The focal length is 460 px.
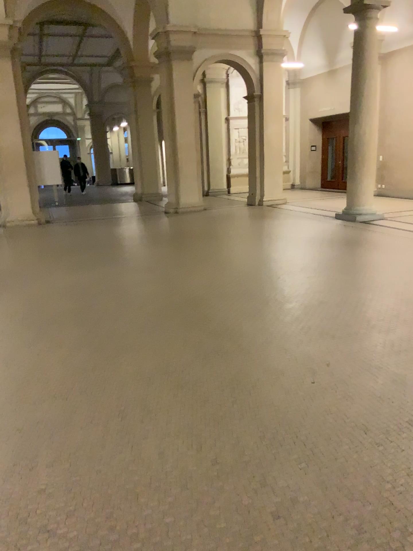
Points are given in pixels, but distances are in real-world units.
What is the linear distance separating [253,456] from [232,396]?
606 mm

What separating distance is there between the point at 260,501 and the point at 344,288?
3.24 meters

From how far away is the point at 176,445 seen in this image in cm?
244

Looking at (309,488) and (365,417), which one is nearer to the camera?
(309,488)

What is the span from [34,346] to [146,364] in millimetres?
1080

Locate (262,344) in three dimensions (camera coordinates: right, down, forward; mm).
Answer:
(455, 600, 3658)

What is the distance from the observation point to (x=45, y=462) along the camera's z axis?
7.68 ft

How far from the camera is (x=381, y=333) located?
375 cm

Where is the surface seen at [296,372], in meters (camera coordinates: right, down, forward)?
(0.63, 0.71, 3.17)

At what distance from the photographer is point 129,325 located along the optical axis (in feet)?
13.8

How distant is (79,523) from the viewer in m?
1.94

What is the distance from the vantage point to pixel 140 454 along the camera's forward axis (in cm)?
238

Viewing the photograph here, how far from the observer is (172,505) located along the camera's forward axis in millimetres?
2020

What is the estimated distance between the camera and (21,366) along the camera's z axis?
3.48m

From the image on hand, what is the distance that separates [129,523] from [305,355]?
1883 millimetres

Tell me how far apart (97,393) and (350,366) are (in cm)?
176

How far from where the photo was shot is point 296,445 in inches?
94.3

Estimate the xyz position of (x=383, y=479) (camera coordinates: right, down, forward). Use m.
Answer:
(0.82, 0.98, 2.12)

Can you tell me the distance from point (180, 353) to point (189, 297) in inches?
54.3
